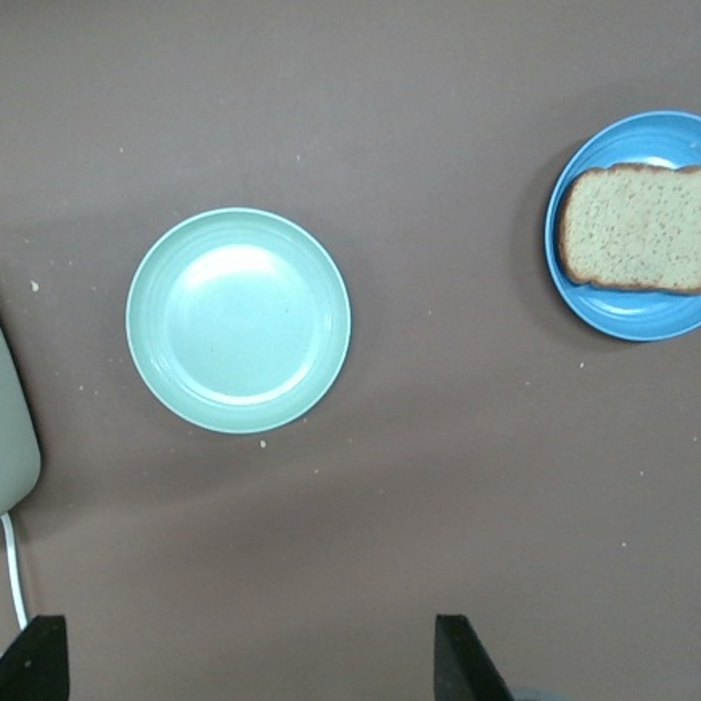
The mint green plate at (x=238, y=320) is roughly 7.9 inches across.
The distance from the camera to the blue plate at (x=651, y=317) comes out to 22.4 inches.
